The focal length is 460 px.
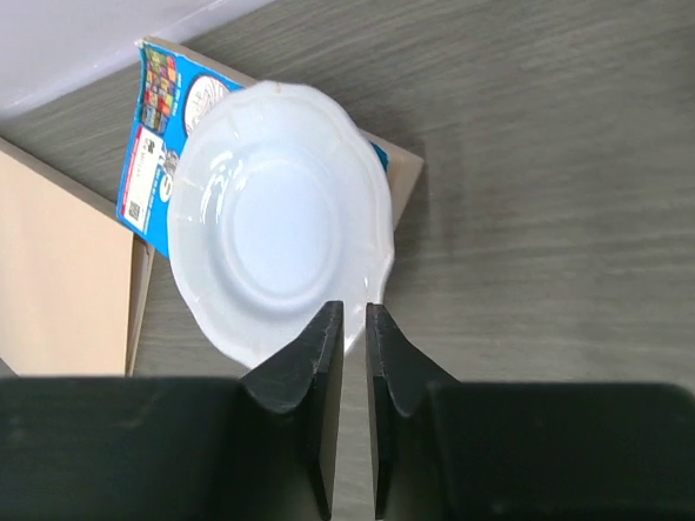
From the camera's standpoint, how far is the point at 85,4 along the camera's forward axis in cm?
27.8

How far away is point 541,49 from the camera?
19.8cm

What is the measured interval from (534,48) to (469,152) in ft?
0.171

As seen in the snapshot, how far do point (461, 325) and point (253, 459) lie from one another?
7.62 inches

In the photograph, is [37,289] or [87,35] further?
[37,289]

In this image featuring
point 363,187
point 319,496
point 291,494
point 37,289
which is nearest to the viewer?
point 291,494

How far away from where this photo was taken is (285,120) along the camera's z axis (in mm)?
224

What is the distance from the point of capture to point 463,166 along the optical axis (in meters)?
0.222

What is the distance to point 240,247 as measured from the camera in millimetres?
263

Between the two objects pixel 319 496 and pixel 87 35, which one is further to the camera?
pixel 87 35

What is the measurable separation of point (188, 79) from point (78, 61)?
0.490 ft

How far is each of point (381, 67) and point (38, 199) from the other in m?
0.326

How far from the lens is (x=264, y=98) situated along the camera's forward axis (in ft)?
0.744

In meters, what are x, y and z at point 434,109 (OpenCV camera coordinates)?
(0.043, -0.075, 0.226)

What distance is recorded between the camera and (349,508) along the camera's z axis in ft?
0.917

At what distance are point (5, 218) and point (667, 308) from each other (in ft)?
1.715

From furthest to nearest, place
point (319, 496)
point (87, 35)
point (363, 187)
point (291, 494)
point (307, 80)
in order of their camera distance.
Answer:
1. point (87, 35)
2. point (307, 80)
3. point (363, 187)
4. point (319, 496)
5. point (291, 494)

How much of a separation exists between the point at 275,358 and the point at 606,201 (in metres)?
0.163

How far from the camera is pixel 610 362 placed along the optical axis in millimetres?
196

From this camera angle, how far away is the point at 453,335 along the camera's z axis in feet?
0.766

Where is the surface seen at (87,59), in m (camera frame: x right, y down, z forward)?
(-0.200, -0.155, 0.355)

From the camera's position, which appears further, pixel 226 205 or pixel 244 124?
pixel 226 205

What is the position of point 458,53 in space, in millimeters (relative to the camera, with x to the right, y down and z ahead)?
(53, -99, 218)
